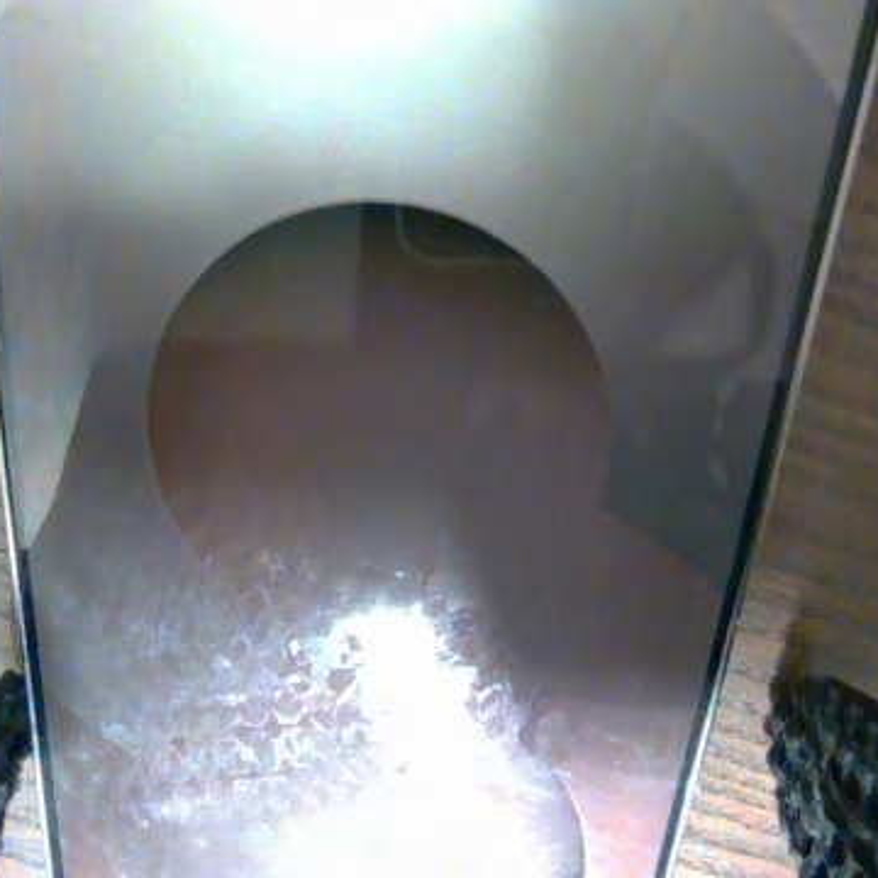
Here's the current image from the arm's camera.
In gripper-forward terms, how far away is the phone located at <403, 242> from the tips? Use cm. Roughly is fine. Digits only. 1
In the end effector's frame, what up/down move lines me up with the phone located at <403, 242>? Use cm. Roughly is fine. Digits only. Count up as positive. 6
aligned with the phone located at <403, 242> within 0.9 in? no
